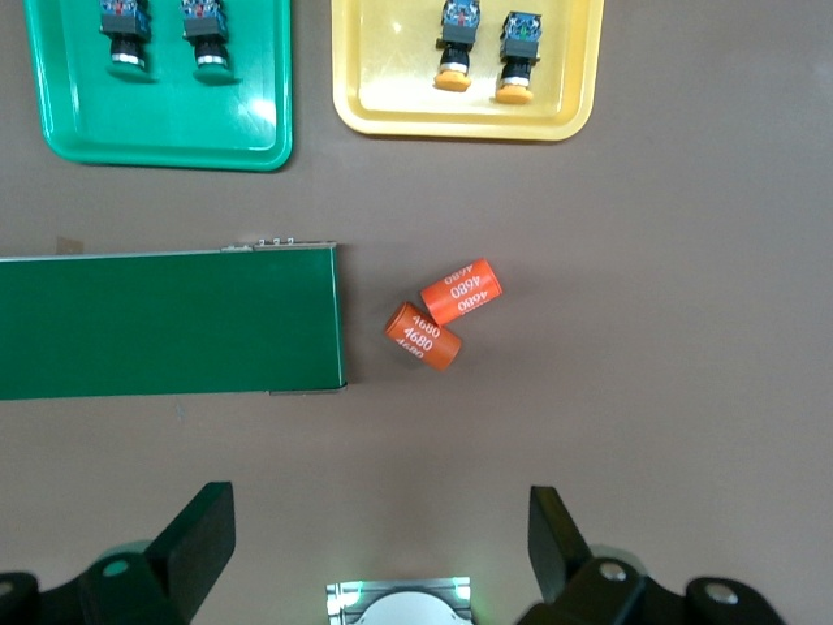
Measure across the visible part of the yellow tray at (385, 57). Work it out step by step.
True span ~ 26.5 cm
Opposite edges: (333, 70), (595, 70)
Span in pixels = 595 - 333 = 262 px
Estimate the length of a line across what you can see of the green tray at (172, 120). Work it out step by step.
True span ~ 25.3 cm
Opposite edges: (35, 85), (290, 85)
Span in pixels = 290 - 35 = 255 px
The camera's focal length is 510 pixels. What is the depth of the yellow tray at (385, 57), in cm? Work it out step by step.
Depth = focal length * true span / span in pixels = 510 * 26.5 / 262 = 51.6 cm
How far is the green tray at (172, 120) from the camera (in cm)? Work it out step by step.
Depth = focal length * true span / span in pixels = 510 * 25.3 / 255 = 50.6 cm
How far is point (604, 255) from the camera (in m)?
0.583
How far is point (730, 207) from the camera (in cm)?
57.2
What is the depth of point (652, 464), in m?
0.654
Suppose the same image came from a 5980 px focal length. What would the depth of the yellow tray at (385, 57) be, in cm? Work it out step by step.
Depth = focal length * true span / span in pixels = 5980 * 26.5 / 262 = 604.8 cm
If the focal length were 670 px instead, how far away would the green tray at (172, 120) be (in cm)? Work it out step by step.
Depth = focal length * true span / span in pixels = 670 * 25.3 / 255 = 66.5 cm
